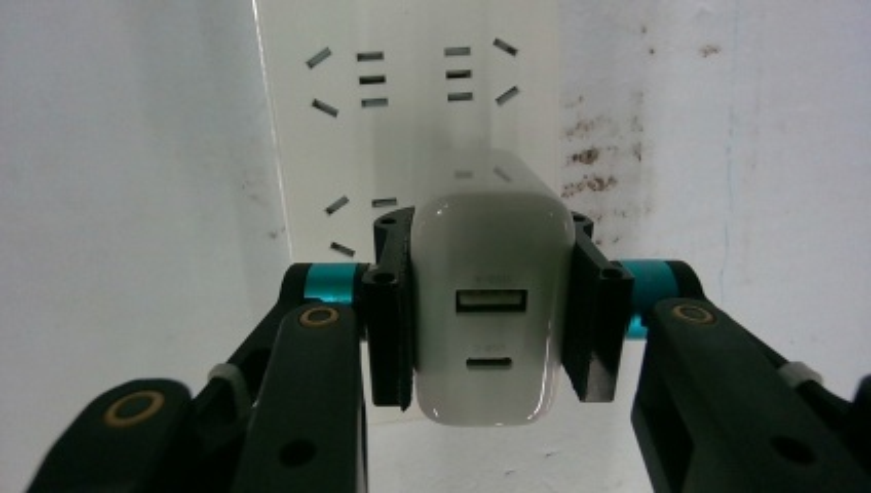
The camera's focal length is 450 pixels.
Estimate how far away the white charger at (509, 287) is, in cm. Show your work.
Actual size: about 3.0 cm
Opposite edges: (415, 287), (565, 287)
Apparent size = 565 - 415 = 150 px
Depth = focal length * actual size / apparent size = 450 * 3.0 / 150 = 9.0 cm
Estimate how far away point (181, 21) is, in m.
0.142
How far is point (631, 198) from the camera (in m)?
0.173
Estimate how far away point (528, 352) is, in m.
0.094
